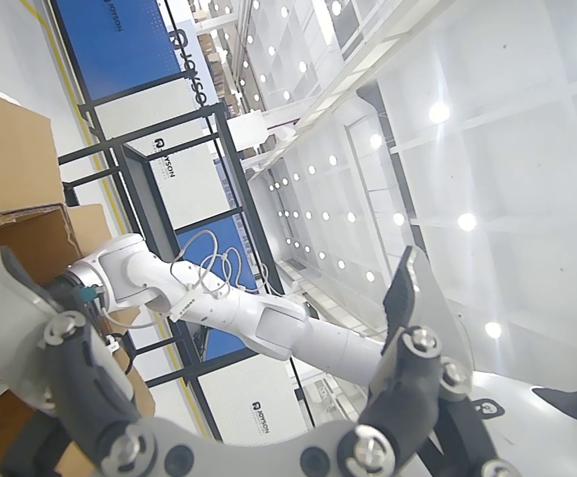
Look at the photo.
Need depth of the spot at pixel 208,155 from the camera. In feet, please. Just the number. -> 10.2
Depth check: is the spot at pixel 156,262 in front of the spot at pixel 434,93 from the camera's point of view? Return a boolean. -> True
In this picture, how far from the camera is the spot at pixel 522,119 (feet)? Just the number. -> 11.5
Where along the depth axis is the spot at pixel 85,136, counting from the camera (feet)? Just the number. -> 9.2
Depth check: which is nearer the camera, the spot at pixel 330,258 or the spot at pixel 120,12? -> spot at pixel 120,12
